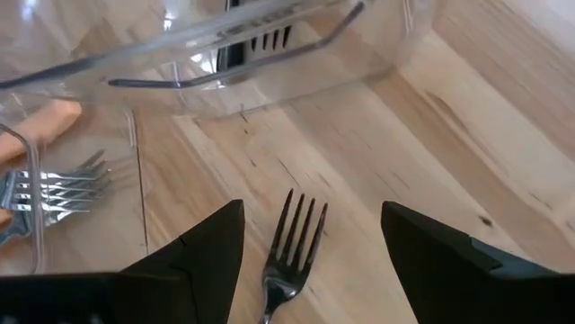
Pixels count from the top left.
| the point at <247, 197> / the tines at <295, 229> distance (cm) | 3.4 |
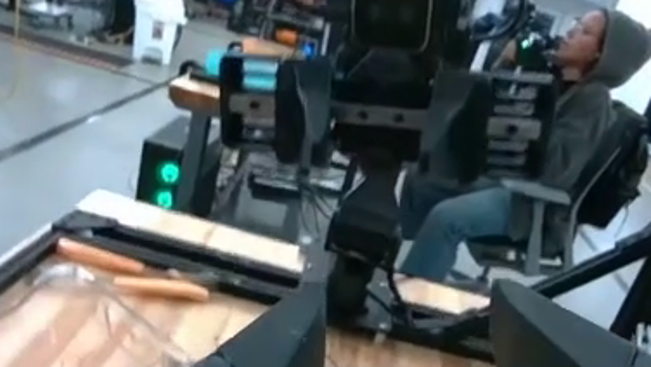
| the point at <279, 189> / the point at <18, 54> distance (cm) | 343.0 |
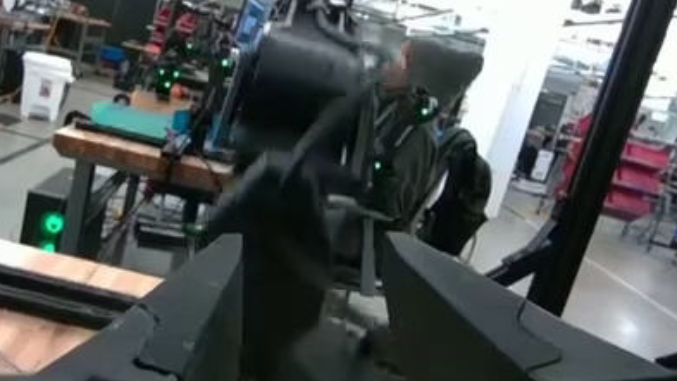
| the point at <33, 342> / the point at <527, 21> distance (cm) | 530.1 |
